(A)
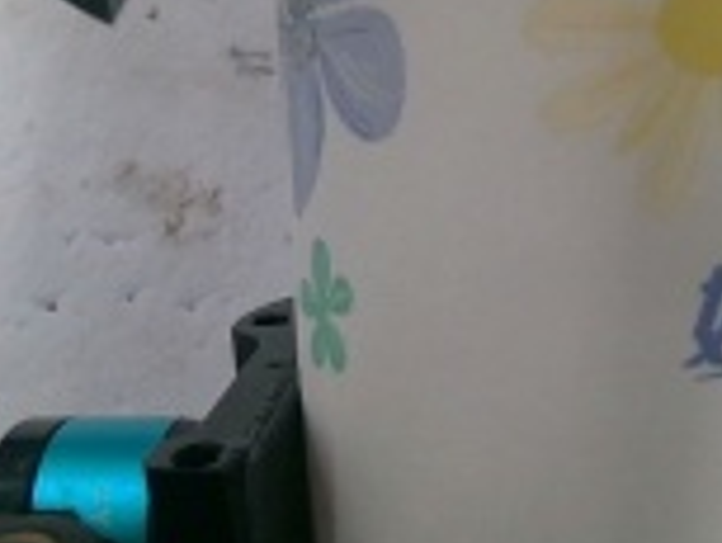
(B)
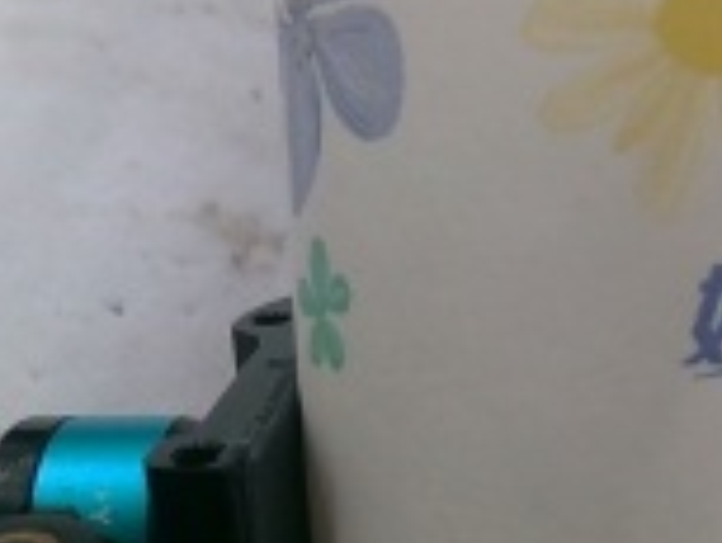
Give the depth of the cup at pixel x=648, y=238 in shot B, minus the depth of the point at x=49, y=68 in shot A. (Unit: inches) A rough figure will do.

-6 inches

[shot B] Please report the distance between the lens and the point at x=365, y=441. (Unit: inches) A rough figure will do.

Approx. 3 inches

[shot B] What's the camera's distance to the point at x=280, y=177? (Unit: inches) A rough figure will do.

Approx. 9 inches

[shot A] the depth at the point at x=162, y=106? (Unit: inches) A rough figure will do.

Approx. 8 inches

